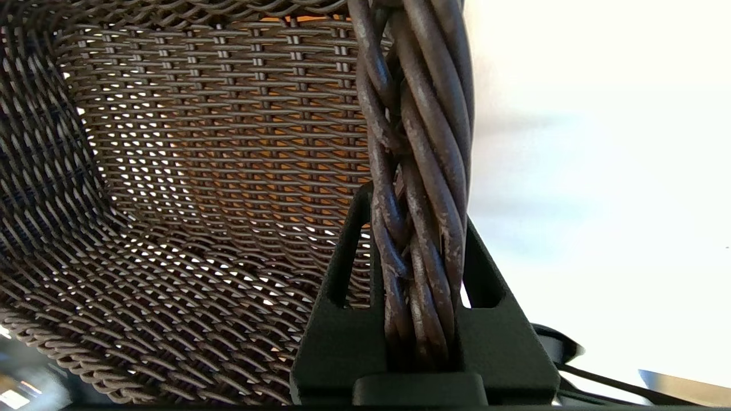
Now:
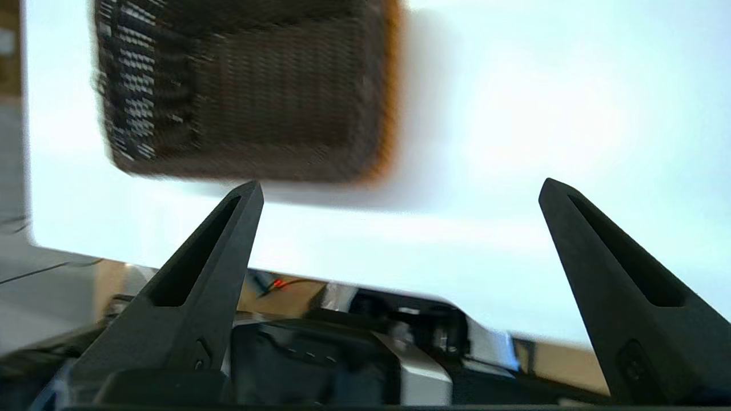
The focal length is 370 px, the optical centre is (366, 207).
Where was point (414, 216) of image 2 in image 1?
[508, 222]
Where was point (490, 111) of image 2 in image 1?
[614, 73]
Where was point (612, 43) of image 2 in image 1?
out of view
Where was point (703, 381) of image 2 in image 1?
on the gripper
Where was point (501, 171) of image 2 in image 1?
[634, 160]
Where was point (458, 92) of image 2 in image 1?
[560, 49]
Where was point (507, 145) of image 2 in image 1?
[645, 122]
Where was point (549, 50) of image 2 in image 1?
out of view
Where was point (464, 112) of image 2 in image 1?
[571, 78]
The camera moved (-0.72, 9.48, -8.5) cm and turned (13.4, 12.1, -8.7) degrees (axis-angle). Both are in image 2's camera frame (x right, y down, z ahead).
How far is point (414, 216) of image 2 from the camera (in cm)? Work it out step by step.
Match in image 1: (508, 222)
Lens distortion: small
With the camera's turn undone = (508, 222) rotated by (-13.4, -12.1, 8.7) degrees = (418, 323)
Shift in y = 323 - 216 = 107 px
Pixels from centre = 323 - 207 = 116 px
Depth = (focal length * move down - pixels from centre * move ahead) / shift = (370 * 9.48 - 116 * (-8.5)) / 107 = (3507.6 - (-986)) / 107 = 4493.6 / 107 = 42.0 cm
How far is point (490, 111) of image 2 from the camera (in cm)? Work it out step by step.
Match in image 1: (614, 73)
Lens distortion: small
With the camera's turn undone = (614, 73) rotated by (-13.4, -12.1, 8.7) degrees = (515, 201)
Shift in y = 201 - 111 = 90 px
Pixels from centre = 201 - 207 = -6 px
Depth = (focal length * move down - pixels from centre * move ahead) / shift = (370 * 9.48 - (-6) * (-8.5)) / 90 = (3507.6 - 51) / 90 = 3456.6 / 90 = 38.4 cm
